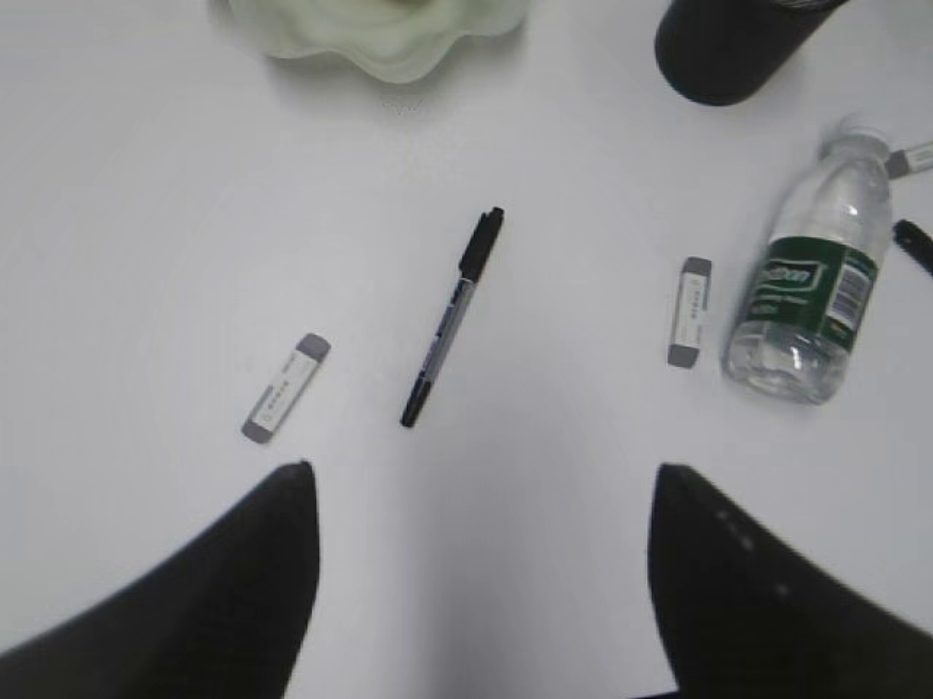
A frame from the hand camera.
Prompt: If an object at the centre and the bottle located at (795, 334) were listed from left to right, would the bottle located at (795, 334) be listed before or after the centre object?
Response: after

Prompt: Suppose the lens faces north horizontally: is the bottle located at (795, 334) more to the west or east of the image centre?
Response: east

